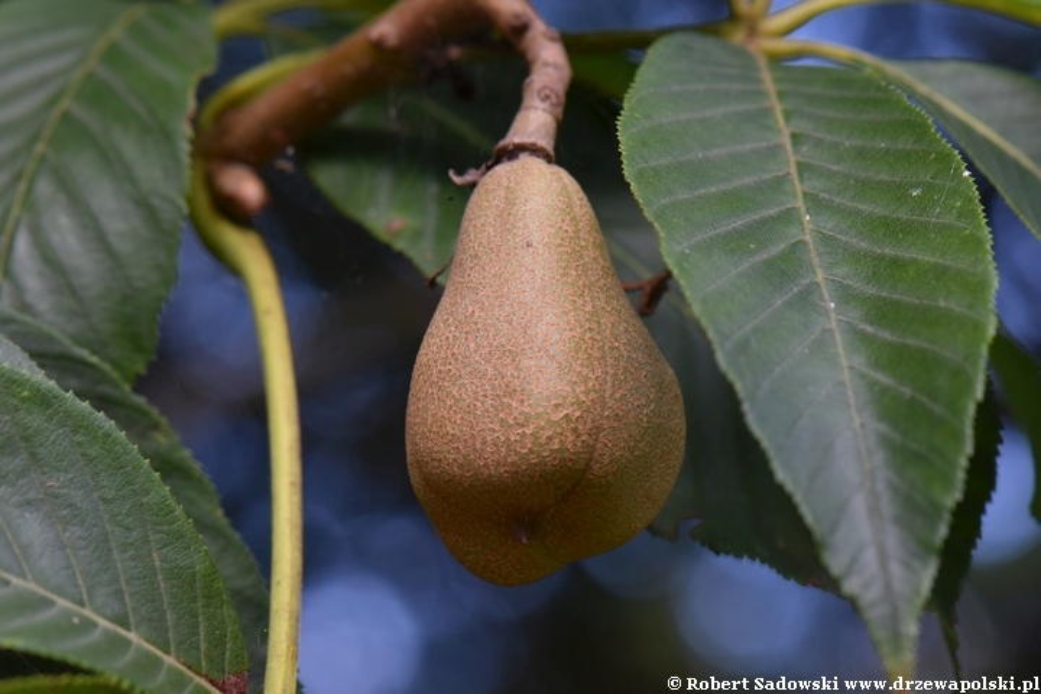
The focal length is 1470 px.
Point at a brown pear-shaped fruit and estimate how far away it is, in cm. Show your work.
Position in the image: (540, 388)
Endpoints: (528, 156), (542, 576)
Size in pixels = √((542 − 528)² + (576 − 156)²) = 420 px
Actual size ≈ 6.4 cm
Distance from the camera = focal length × actual size / size in pixels = 1470 × 6.4 / 420 = 22.4 cm
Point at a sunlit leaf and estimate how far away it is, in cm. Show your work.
Position in the image: (827, 295)
Endpoints: (727, 44), (910, 668)
Size in pixels = √((910 − 727)² + (668 − 44)²) = 650 px
Actual size ≈ 9.4 cm
Distance from the camera = focal length × actual size / size in pixels = 1470 × 9.4 / 650 = 21.3 cm
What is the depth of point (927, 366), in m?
0.200
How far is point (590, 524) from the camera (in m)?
0.226
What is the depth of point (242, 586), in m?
0.260
